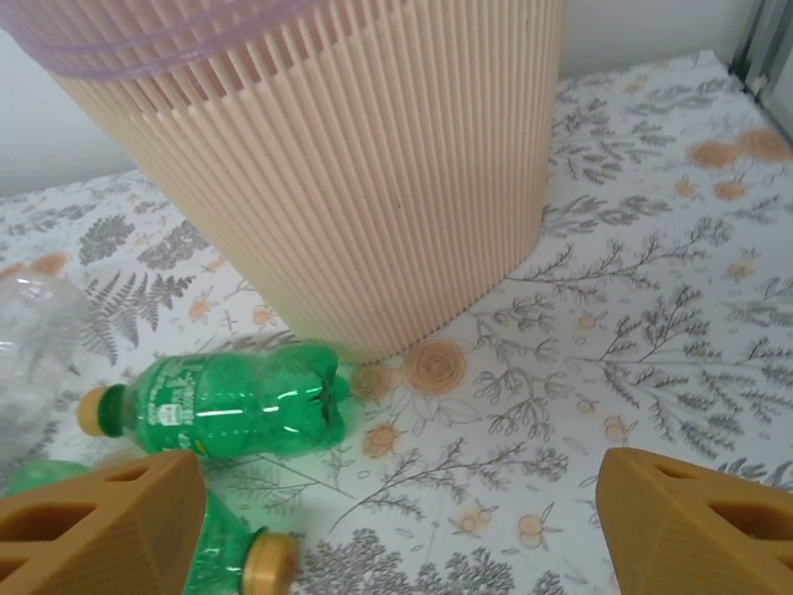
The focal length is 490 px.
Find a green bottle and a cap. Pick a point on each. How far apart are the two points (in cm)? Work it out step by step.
Green bottle: at (224, 405), depth ≈ 25.4 cm
Cap: at (270, 564), depth ≈ 22.6 cm
Difference in the image plane ≈ 7.5 cm
Depth difference = 25.4 - 22.6 = 2.8 cm
Distance = √(difference in the image plane² + depth difference²) = √(7.5² + 2.8²) = 8.0 cm
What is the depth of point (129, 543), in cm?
7.0
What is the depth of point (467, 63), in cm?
18.6
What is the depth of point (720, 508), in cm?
7.0
